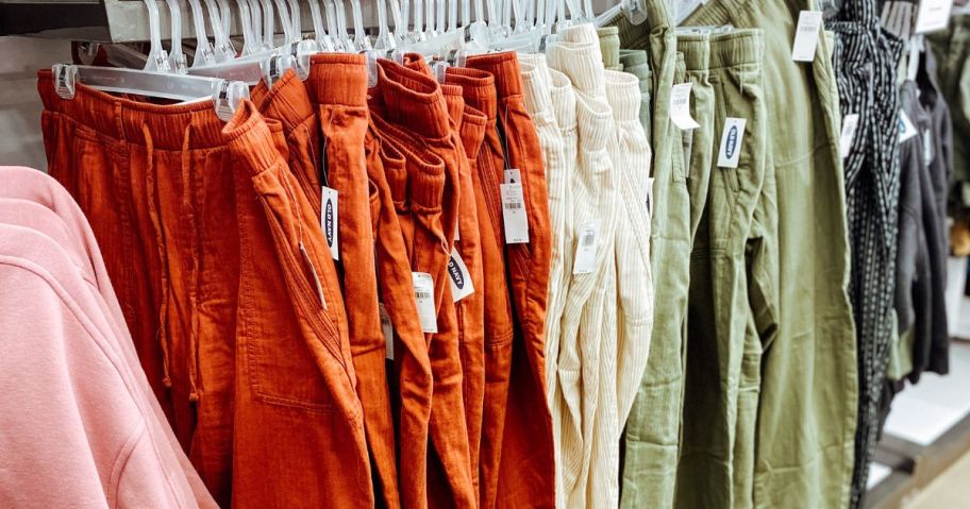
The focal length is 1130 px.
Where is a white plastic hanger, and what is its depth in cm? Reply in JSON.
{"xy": [151, 85], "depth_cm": 150.8}
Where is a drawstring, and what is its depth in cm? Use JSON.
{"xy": [195, 256], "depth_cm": 150.8}
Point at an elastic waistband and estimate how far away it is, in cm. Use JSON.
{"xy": [135, 116], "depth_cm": 147.7}
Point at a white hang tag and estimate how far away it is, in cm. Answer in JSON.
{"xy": [330, 220], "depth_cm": 150.8}
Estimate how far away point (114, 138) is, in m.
1.507
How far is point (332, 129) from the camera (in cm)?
149.4
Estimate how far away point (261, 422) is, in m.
1.498
